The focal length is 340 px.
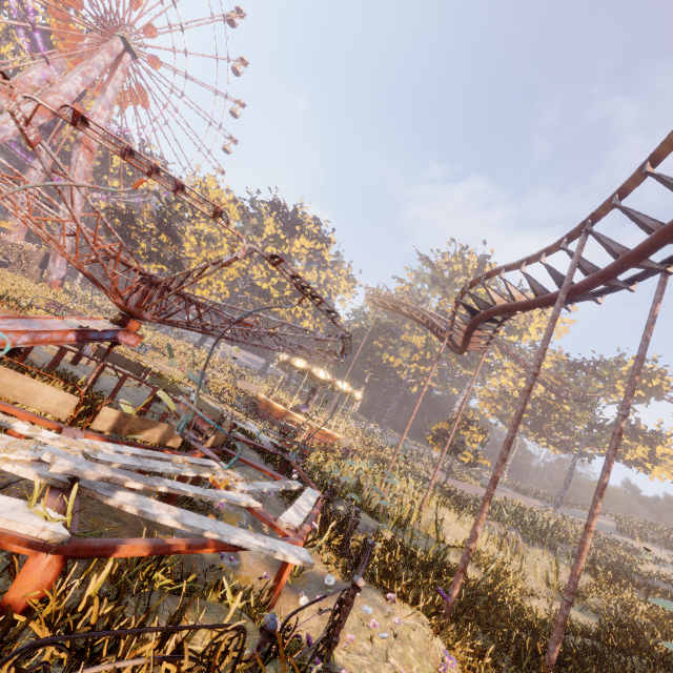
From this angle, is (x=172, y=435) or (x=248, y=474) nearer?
(x=172, y=435)

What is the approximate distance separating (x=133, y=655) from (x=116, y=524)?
93.0 inches

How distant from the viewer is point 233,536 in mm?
3887

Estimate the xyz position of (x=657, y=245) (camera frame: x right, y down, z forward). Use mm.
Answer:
(6895, -1952, 7223)

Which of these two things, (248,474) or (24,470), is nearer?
(24,470)

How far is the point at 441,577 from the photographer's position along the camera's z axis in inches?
376

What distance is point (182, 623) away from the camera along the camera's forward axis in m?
3.06

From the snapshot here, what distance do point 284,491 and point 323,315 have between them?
69.3m

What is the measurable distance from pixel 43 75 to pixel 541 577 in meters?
56.6

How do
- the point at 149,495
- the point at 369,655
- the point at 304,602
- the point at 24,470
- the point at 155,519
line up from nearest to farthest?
the point at 24,470 → the point at 155,519 → the point at 369,655 → the point at 304,602 → the point at 149,495

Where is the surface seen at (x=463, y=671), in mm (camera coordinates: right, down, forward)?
(2114, 5587, 5613)

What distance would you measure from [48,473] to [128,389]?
1110 centimetres

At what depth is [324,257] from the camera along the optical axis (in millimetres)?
76438

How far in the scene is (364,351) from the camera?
2734 inches

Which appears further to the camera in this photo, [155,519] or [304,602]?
[304,602]

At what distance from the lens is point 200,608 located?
338 cm

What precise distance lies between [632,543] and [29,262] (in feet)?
220

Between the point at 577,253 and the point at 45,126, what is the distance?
2006 inches

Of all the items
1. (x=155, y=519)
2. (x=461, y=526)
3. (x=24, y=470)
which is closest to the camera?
(x=24, y=470)

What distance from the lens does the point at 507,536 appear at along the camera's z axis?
19953 mm

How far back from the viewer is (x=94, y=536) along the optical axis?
371cm

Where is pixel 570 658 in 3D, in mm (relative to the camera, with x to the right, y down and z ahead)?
(4528, 6237, 6512)

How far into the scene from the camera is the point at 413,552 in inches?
392
